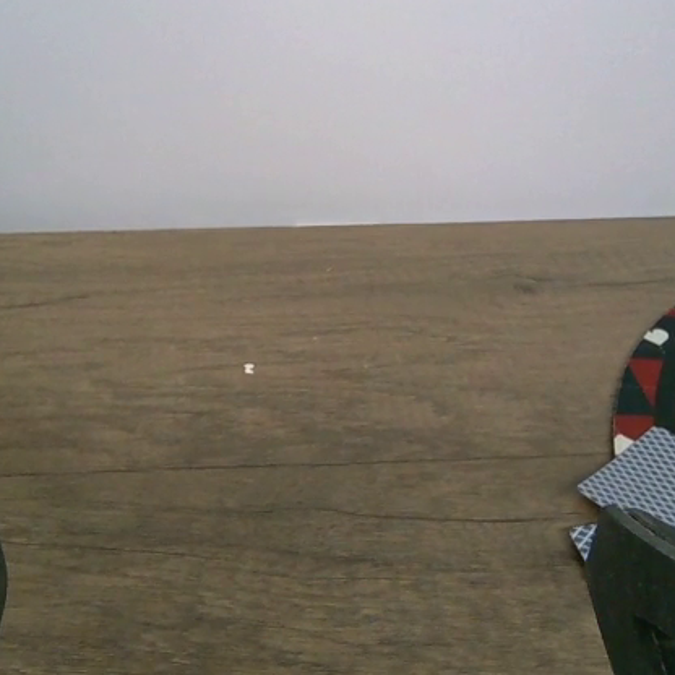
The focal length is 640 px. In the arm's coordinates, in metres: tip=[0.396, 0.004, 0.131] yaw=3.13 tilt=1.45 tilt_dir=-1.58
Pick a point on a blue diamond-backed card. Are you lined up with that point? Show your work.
Blue diamond-backed card: at (666, 477)
Where the gripper would land, going straight down: below the picture
Error right in the picture: about 0.149 m
Error up in the picture: about 0.118 m
Picture right, in the arm's axes = (cos(yaw), sin(yaw)) = (cos(3.13), sin(3.13)) = (-1.000, 0.012)
Picture up, in the arm's axes = (-sin(yaw), cos(yaw)) = (-0.012, -1.000)
Move = error right * picture right + error up * picture up = 0.149 * (-1.000, 0.012) + 0.118 * (-0.012, -1.000) = (-0.150, -0.116) m
New position = tip + move = (0.396, 0.004) + (-0.150, -0.116) = (0.246, -0.112) m
Distance to move = sqrt((-0.150)^2 + (-0.116)^2) = 0.190 m
Lined up (within 0.02 m)? 0.190 >= 0.02, so no
